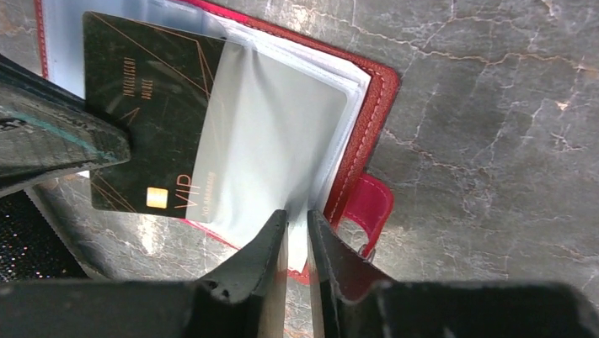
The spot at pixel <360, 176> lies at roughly 5.6 in from the camera.
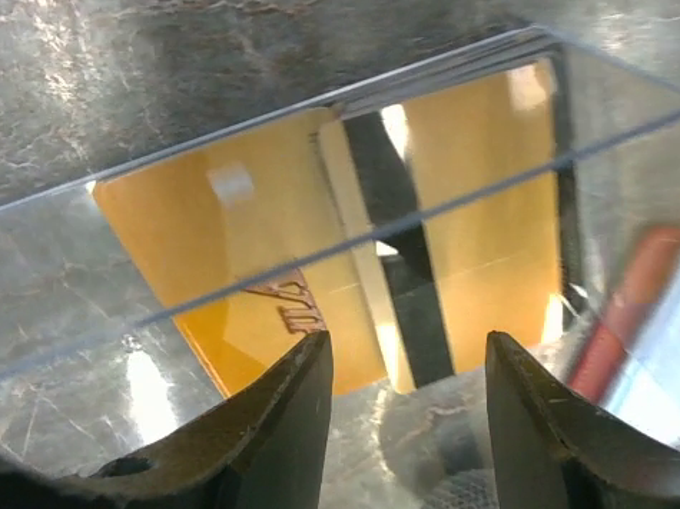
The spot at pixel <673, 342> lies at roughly 8.2 in from the camera.
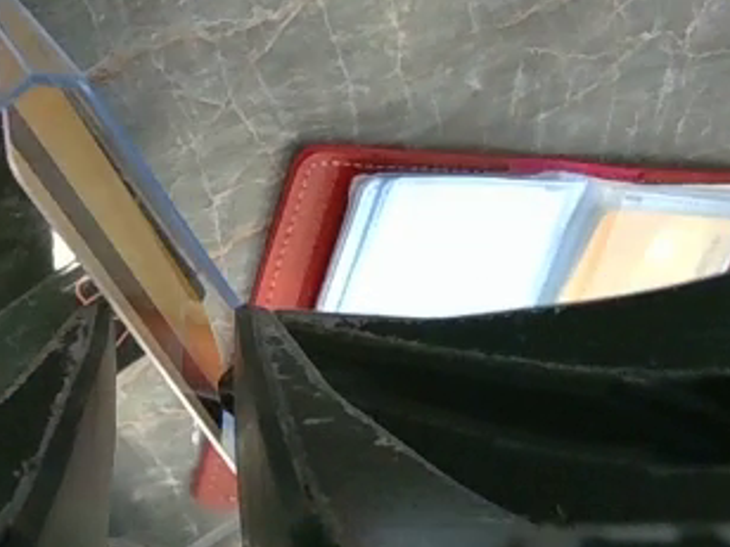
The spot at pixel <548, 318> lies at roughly 5.8 in from the camera.
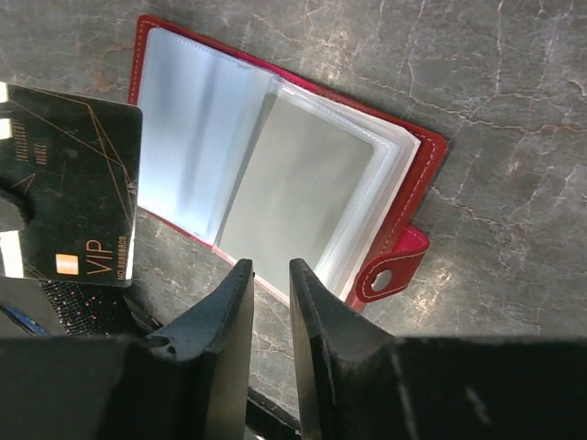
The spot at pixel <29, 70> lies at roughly 9.5 in from the camera.
